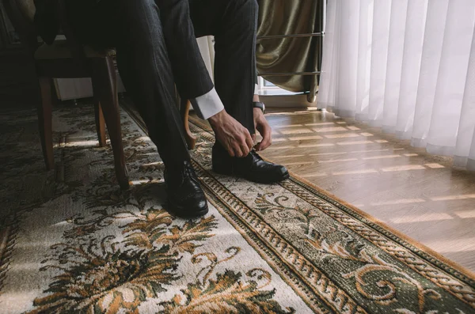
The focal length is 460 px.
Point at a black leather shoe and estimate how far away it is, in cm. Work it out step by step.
Pixel: (248, 167)
Edge pixels: (212, 159), (288, 176)
Apparent size = √((288 - 212)² + (176 - 159)²) = 78 px
Actual size ≈ 27.1 cm
Depth = focal length · actual size / apparent size = 460 · 27.1 / 78 = 159.8 cm
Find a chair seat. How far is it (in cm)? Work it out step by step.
Pixel: (66, 52)
Edge pixels: (35, 51), (115, 52)
Apparent size = √((115 - 35)² + (52 - 51)²) = 80 px
Actual size ≈ 28.4 cm
Depth = focal length · actual size / apparent size = 460 · 28.4 / 80 = 163.3 cm
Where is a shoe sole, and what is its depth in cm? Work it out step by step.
Pixel: (260, 182)
Edge pixels: (213, 171), (289, 177)
Apparent size = √((289 - 213)² + (177 - 171)²) = 76 px
Actual size ≈ 26.3 cm
Depth = focal length · actual size / apparent size = 460 · 26.3 / 76 = 159.2 cm
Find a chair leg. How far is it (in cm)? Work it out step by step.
Pixel: (110, 111)
Edge pixels: (100, 59), (124, 189)
Apparent size = √((124 - 100)² + (189 - 59)²) = 132 px
Actual size ≈ 43.0 cm
Depth = focal length · actual size / apparent size = 460 · 43.0 / 132 = 149.8 cm
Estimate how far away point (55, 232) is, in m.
1.35
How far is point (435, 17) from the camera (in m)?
1.75
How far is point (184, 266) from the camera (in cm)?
117.9
